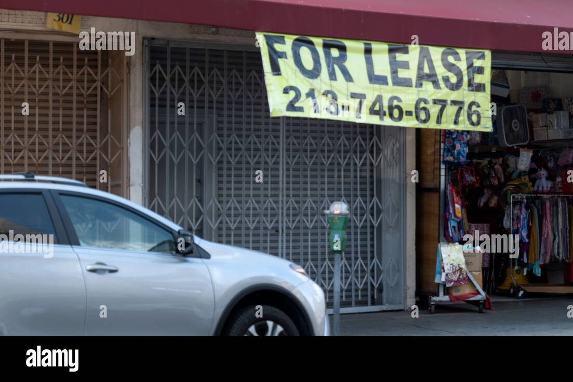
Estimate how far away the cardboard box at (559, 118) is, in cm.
1501.6
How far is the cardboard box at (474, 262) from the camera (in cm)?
1297.7
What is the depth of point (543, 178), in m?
15.062
